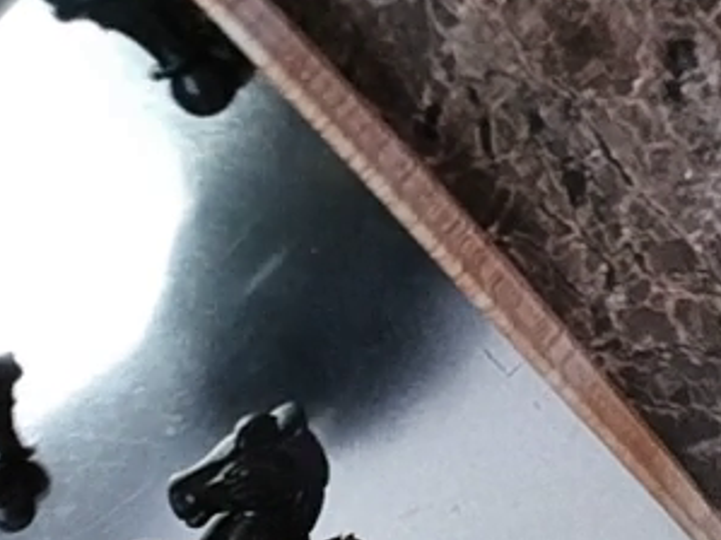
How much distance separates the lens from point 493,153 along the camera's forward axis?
0.330ft

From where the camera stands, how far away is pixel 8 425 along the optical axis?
11.0 centimetres

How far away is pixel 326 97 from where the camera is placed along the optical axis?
0.085 meters

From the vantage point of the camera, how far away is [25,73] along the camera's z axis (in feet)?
0.303

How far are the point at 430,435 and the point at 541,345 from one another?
0.027 m

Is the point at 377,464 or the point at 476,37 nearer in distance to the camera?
the point at 476,37

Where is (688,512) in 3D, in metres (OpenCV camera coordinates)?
(0.047, 0.035, 0.110)

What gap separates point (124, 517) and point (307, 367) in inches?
1.54

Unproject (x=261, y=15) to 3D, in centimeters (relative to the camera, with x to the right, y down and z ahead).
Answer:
(-1.0, -2.6, 8.1)

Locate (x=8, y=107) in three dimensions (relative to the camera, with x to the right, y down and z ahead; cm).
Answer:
(-4.3, -2.0, 9.4)

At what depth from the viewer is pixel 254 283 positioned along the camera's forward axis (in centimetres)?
10.5

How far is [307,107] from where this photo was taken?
0.081 meters

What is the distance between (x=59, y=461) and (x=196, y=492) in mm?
35

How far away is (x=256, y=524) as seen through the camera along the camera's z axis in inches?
3.52

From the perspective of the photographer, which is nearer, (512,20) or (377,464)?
(512,20)

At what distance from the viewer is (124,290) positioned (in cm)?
10.5

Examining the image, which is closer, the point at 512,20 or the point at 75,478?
the point at 512,20

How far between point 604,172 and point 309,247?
3.9 cm

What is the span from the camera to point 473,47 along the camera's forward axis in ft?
0.313

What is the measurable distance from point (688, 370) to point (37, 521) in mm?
101

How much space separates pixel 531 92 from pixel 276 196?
0.034 meters
